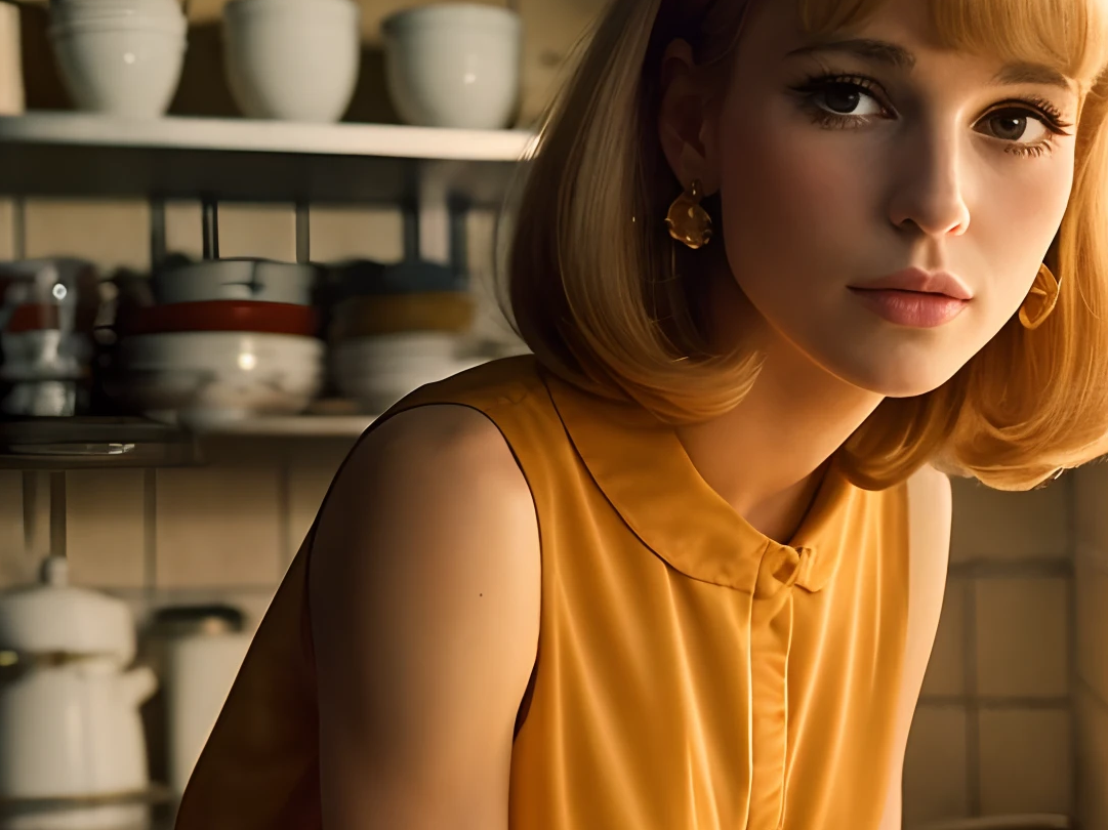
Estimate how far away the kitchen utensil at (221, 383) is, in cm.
143.5
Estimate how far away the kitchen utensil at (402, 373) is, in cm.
145.7
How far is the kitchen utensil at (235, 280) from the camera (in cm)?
143.3
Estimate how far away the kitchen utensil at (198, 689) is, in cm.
145.3
